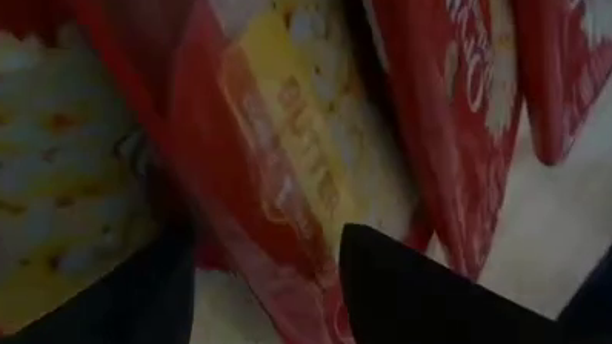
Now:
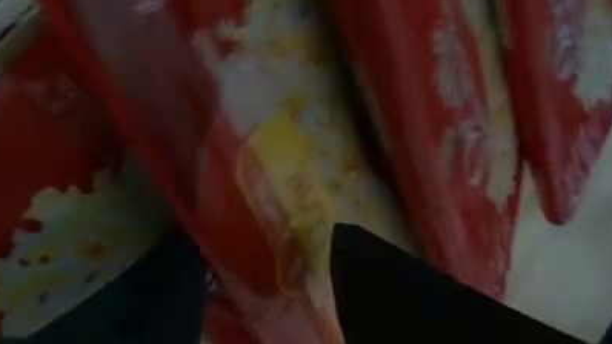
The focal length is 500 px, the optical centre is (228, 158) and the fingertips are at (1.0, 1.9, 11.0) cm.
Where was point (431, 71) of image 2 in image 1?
out of view
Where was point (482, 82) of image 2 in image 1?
[487, 2]
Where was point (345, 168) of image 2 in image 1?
[340, 89]
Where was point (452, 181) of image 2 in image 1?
[452, 103]
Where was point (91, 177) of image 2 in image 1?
[56, 29]
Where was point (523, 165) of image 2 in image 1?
[521, 102]
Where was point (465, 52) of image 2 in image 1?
out of view
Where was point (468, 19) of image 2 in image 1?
out of view
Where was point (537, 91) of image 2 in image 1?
[544, 18]
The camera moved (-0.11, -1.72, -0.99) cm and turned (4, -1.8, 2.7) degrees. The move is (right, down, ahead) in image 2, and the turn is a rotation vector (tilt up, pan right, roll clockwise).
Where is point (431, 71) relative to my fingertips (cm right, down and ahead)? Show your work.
In image 1: out of view, so can't triangulate
Depth: about 10.4 cm
Right of the camera = (x - centre x) * depth / focal length = (431 - 228) * 10.4 / 500 = 4.2 cm
Down from the camera = (y - centre y) * depth / focal length = (71 - 158) * 10.4 / 500 = -1.8 cm
From the fingertips = (right, down, depth) - fingertips = (4.2, -1.8, 10.4) - (1.0, 1.9, 11.0) = (3.2, -3.7, -0.6) cm
Between the fingers? no
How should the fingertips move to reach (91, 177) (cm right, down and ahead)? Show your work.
In image 1: (56, 29)
Lens distortion: small
Corrected for the turn = (56, 29) rotated by (-4, 1.8, -2.7) degrees = (71, 74)
Parallax in y = 74 - 177 = -103 px
Pixels from centre = 74 - 158 = -84 px
Depth = (focal length * move down - pixels from centre * move ahead) / parallax = (500 * (-1.72) - (-84) * (-0.99)) / (-103) = (-860 - 83.16) / (-103) = -943.16 / (-103) = 9.2 cm
Right of the camera = (x - centre x) * depth / focal length = (91 - 228) * 9.2 / 500 = -2.5 cm
Down from the camera = (y - centre y) * depth / focal length = (177 - 158) * 9.2 / 500 = 0.3 cm
From the fingertips = (right, down, depth) - fingertips = (-2.5, 0.3, 9.2) - (1.0, 1.9, 11.0) = (-3.5, -1.6, -1.8) cm
Between the fingers? no
